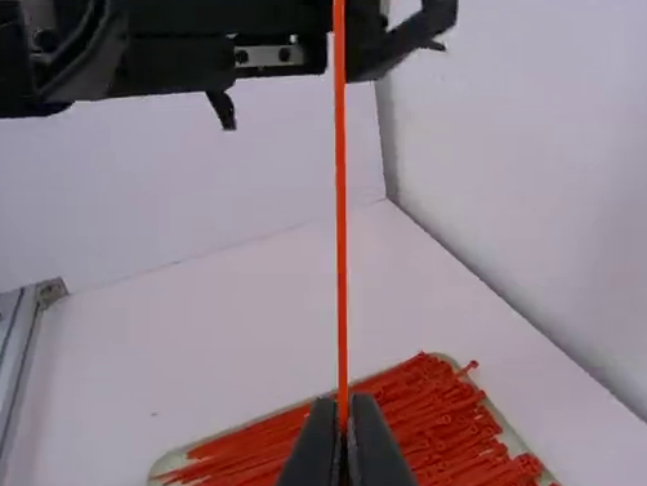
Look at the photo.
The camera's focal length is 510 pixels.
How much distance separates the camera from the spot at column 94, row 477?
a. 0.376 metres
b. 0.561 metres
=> b.
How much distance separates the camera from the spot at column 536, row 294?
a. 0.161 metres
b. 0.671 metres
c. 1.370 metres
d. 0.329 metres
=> b.
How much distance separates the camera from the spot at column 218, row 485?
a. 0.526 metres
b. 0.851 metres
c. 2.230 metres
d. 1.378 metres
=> a.
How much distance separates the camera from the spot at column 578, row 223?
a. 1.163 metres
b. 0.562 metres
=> b.
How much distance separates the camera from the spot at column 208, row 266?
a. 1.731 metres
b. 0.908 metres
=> b.
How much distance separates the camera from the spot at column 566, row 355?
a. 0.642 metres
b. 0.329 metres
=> a.
